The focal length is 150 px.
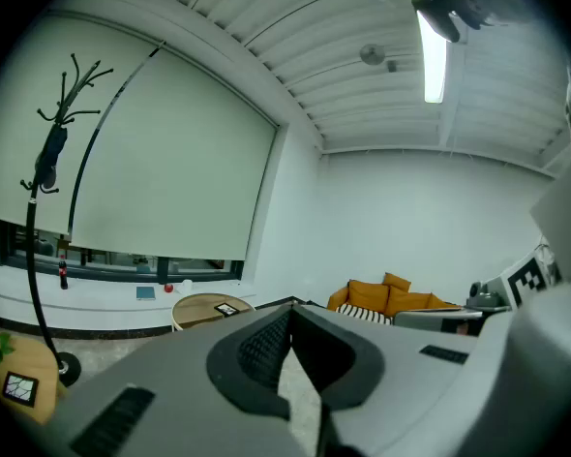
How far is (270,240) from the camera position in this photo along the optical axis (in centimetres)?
177.9

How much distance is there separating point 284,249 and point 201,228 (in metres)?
1.085

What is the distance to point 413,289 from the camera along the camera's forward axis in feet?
4.714

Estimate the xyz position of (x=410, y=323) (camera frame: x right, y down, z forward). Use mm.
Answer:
(133, 101, 107)

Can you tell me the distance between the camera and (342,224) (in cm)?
216.8

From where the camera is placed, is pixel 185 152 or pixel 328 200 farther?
pixel 328 200

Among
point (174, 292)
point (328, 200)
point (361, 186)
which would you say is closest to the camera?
point (174, 292)

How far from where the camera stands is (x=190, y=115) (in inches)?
40.48

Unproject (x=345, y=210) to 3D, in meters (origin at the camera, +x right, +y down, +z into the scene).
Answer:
(0.937, -0.285, 2.162)

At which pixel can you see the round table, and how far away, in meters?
(206,311), 0.940 meters

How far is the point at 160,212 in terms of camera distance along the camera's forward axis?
1003 mm

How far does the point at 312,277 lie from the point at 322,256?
1.313ft

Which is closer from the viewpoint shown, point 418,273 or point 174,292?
point 174,292

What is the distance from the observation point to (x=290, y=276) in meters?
2.214

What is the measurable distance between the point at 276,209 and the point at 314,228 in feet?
2.910

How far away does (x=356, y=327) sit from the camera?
0.063 meters

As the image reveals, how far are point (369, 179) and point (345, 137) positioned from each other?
845 mm

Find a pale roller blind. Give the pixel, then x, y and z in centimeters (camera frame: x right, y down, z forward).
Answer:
(175,162), at (-93.7, -57.2, 103.7)

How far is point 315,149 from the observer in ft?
7.776

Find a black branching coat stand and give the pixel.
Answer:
[59,123]
